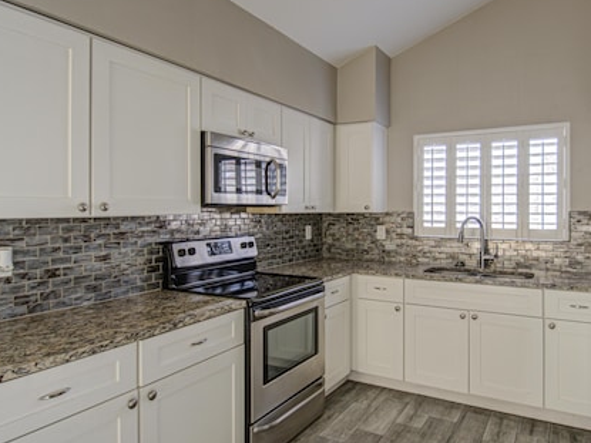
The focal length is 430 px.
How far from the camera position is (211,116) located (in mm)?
2531

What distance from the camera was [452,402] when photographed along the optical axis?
305cm

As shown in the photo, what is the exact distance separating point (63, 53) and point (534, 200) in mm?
3083

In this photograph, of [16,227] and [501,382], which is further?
[501,382]

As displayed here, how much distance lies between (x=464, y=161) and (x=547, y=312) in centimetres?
134

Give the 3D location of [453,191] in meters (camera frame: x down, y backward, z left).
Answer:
(-0.25, -3.46, -1.33)

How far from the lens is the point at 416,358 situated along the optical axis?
3138mm

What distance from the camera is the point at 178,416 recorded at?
6.65 feet

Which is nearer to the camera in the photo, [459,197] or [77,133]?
[77,133]

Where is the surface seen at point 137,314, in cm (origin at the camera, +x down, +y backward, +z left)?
(41, -208, 70)

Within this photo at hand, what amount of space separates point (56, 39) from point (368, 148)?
2.39 meters

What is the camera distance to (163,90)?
2.25 metres

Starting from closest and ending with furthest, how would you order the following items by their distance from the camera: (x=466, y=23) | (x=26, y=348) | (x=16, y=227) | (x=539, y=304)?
(x=26, y=348), (x=16, y=227), (x=539, y=304), (x=466, y=23)

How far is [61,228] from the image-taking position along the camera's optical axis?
218 centimetres

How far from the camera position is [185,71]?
7.77ft

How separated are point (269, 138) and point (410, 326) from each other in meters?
1.70

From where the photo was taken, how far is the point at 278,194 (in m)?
2.96

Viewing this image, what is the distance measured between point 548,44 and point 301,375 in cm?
298

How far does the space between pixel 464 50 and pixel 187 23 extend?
7.48 feet

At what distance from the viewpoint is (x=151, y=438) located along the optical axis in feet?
6.28

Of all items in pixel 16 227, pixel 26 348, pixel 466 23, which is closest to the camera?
pixel 26 348

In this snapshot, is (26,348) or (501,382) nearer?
(26,348)

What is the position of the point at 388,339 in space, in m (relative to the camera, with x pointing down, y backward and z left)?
(0.89, -3.25, -0.71)
